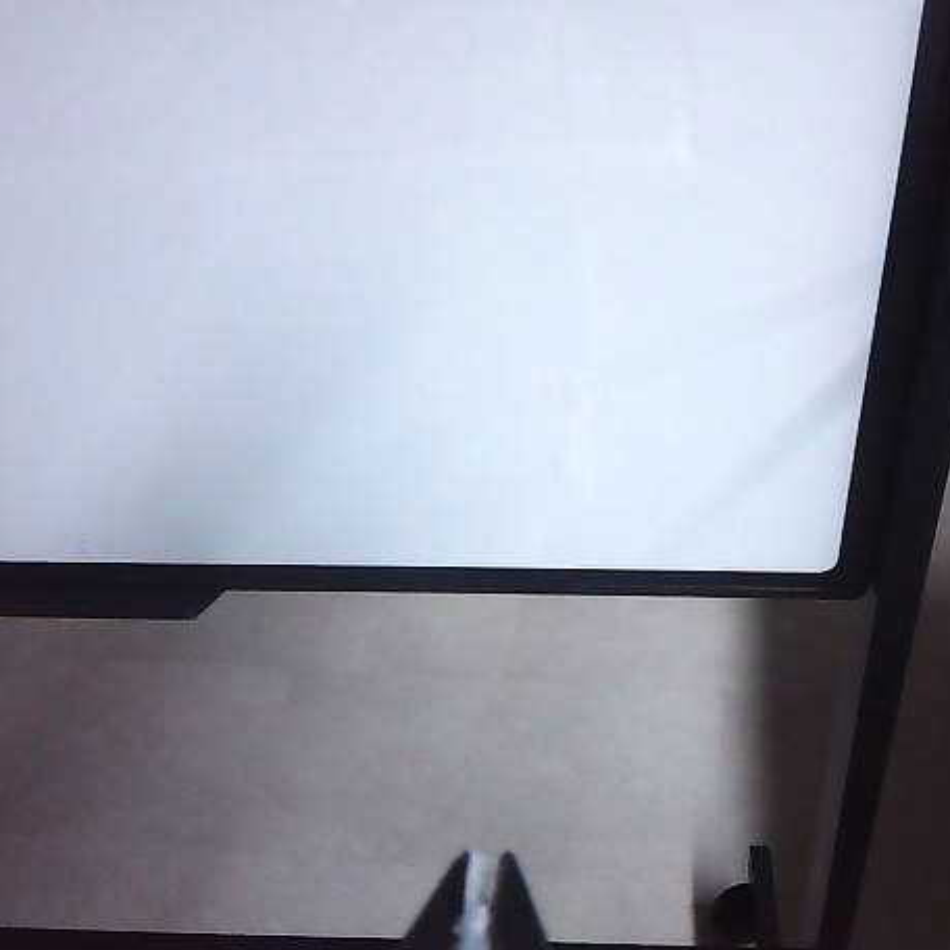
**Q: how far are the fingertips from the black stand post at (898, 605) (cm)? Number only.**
39.0

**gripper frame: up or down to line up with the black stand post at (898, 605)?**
down

